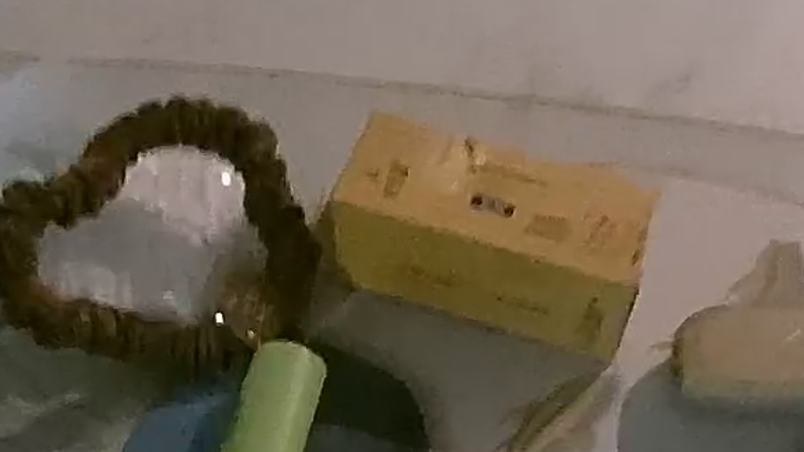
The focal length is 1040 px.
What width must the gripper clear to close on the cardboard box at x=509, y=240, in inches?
Around 1.5 inches across.
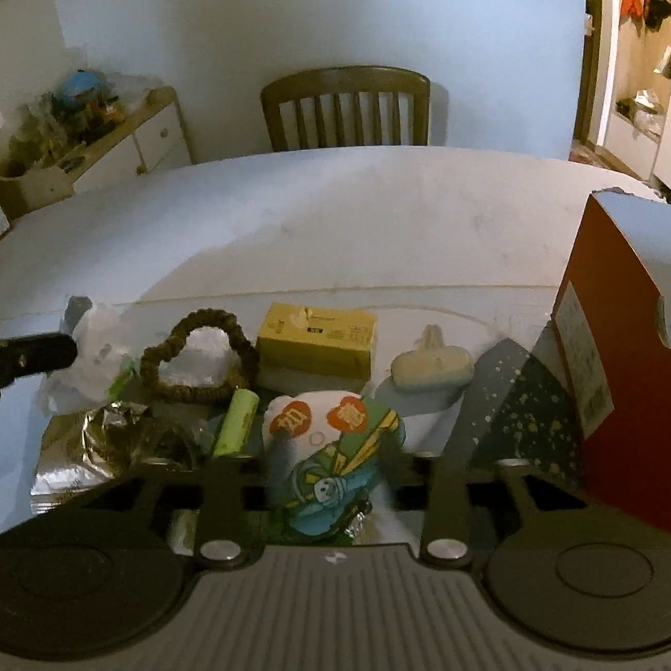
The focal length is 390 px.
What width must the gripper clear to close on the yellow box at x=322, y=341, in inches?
Around 1.6 inches across.
